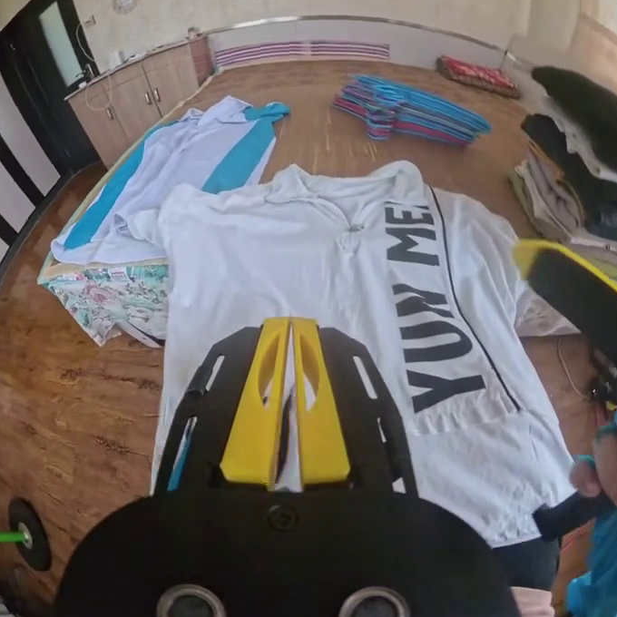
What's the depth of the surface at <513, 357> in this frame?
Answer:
23.4 cm
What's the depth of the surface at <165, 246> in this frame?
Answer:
35.3 cm
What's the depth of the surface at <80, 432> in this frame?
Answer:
69.0 cm
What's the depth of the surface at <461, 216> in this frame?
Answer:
37.8 cm
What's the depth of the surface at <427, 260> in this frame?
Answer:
34.5 cm
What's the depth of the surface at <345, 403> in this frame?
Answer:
7.8 cm
